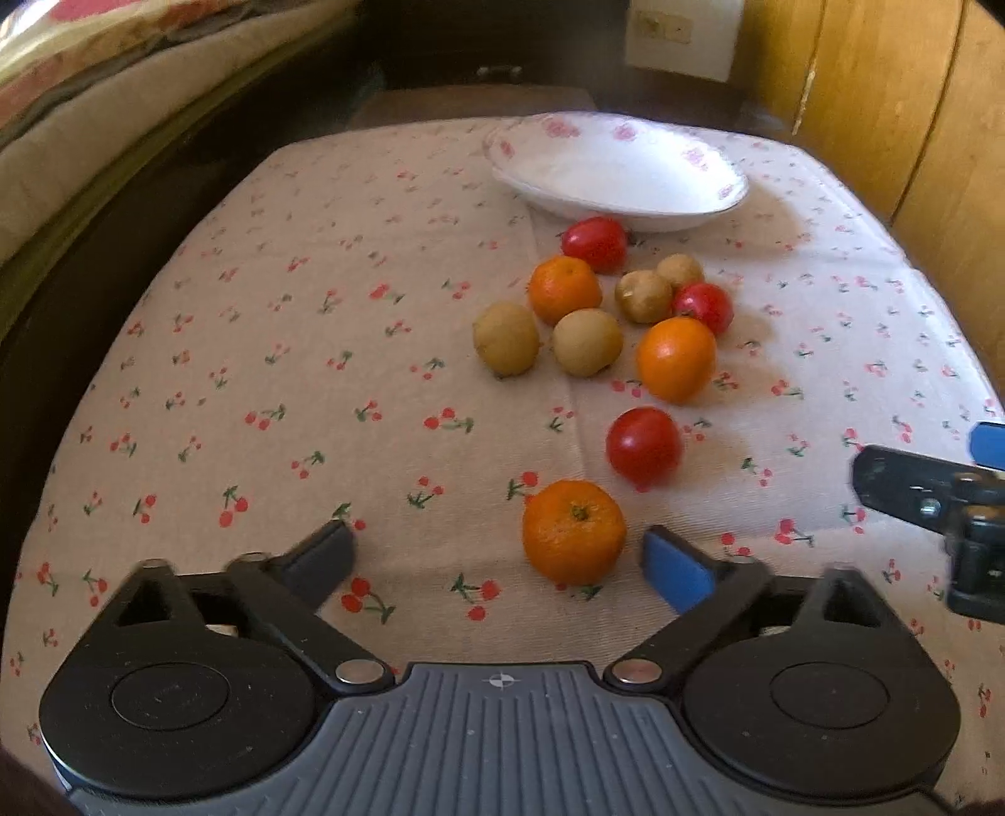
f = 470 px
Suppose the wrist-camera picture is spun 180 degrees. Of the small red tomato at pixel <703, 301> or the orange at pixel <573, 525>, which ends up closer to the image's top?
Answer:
the orange
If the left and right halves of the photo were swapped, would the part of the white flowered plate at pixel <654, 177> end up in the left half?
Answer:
yes
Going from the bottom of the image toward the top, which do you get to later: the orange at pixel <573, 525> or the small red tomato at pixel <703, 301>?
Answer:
the small red tomato
